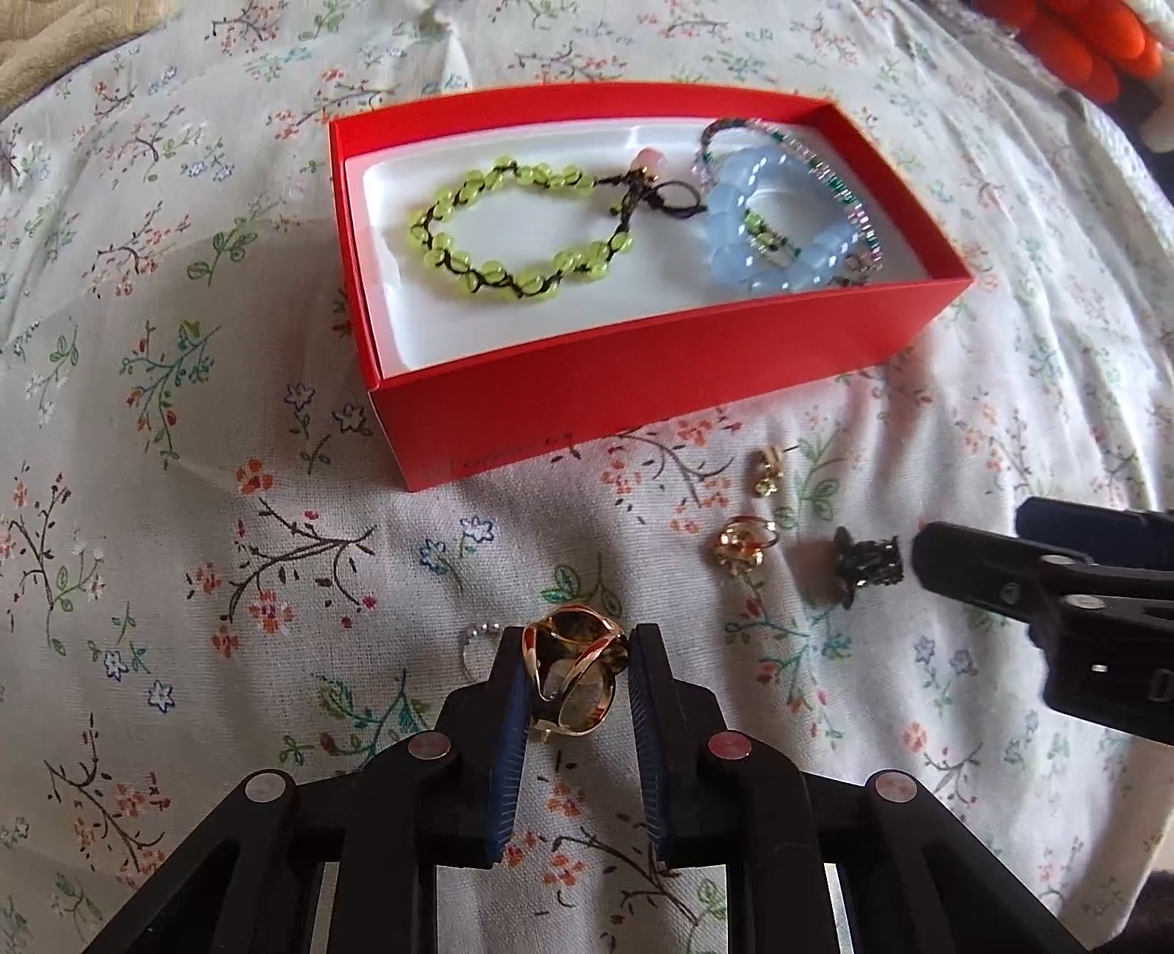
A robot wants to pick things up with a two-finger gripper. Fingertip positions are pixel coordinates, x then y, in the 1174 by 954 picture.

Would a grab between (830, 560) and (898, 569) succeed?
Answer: No

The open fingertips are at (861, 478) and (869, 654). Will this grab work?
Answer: Yes

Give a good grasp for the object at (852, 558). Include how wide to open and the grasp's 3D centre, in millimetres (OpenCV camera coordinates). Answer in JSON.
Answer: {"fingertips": [[856, 511], [868, 622]], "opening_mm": 36, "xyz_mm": [88, 23, 155]}

